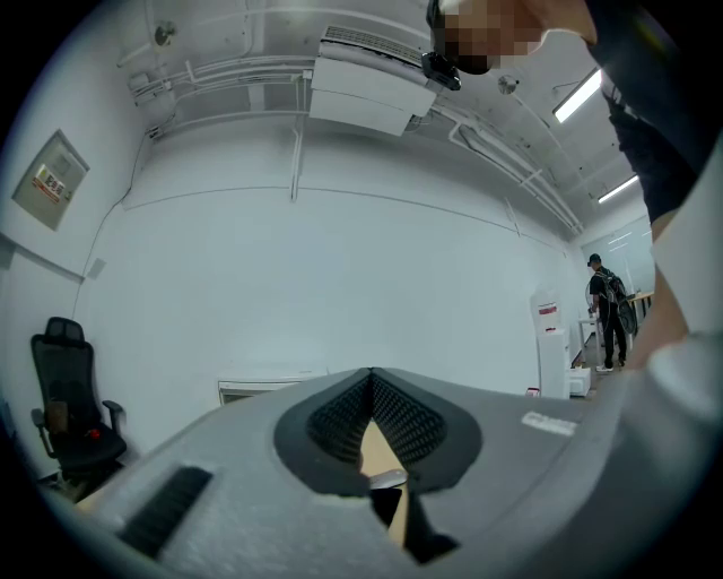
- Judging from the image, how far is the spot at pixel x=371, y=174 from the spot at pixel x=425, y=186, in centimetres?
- 51.4 cm
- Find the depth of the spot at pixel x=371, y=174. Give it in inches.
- 48.2 in
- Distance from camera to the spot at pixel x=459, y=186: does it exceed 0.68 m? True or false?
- true
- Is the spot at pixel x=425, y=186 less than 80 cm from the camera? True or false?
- false
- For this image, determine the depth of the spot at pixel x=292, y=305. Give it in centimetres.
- 82.3 cm
